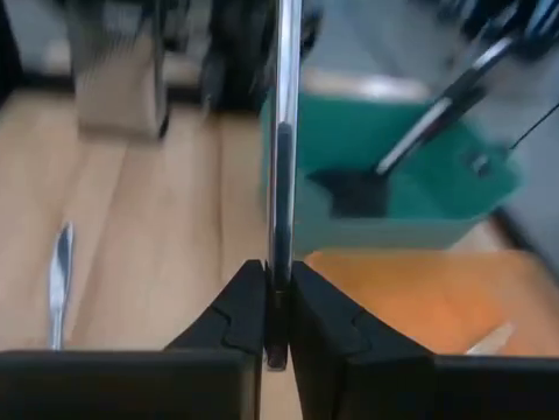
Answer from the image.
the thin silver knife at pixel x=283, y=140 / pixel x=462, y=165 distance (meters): 0.474
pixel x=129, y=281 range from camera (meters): 0.370
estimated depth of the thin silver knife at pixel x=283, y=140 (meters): 0.088
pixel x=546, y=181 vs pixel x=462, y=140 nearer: pixel x=462, y=140
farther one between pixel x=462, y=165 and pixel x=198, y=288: pixel x=462, y=165
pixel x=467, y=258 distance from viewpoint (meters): 0.451
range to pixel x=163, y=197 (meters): 0.460
